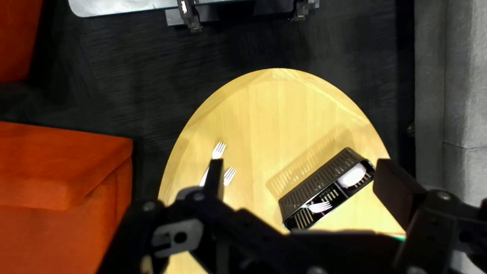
- the black cutlery holder at column 315, row 185 actual length: 27.4 centimetres
- the black cutlery holder at column 315, row 185 distance to camera: 72.2 centimetres
- the black cutlery holder at column 315, row 185 width estimate: 10.8 centimetres
- range the wooden table at column 263, row 122 to the black cutlery holder at column 315, row 185: 21.4 centimetres
- sensor-to-white rounded utensil at column 352, row 176 distance: 70.4 centimetres
